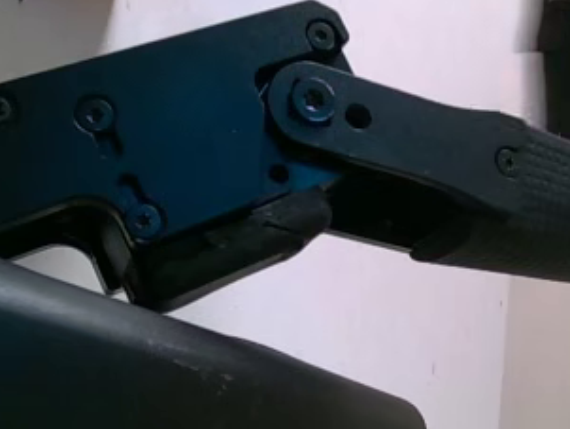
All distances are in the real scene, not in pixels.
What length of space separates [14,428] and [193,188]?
3.4cm

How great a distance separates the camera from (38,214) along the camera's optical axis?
7.9 centimetres

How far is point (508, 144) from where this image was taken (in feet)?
0.299

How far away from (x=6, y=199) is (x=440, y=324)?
408mm

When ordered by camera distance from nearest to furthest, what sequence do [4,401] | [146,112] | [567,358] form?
[4,401]
[146,112]
[567,358]

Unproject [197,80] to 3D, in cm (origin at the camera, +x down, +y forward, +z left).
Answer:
(-1.5, 8.6, 1.0)

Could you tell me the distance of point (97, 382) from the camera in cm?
6.2

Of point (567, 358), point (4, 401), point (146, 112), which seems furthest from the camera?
point (567, 358)

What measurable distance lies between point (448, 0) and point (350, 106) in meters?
0.413

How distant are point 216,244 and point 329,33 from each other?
0.031 metres

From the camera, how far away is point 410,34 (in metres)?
0.420

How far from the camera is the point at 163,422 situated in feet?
0.214

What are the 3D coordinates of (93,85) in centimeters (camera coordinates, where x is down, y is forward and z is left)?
(-1.4, 8.2, 2.0)

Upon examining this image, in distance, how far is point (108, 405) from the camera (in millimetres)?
62

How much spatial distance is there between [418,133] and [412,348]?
35.3cm

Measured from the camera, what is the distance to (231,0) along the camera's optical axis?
28.1 centimetres

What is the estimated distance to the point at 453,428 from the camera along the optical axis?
473 mm

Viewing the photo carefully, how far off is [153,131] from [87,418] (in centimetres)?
3.4

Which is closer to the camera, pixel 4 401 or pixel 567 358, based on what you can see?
pixel 4 401

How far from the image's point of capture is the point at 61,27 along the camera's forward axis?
21.5cm

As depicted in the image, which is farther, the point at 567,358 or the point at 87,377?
the point at 567,358

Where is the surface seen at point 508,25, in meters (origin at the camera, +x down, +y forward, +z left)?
(-0.152, 0.582, -0.180)
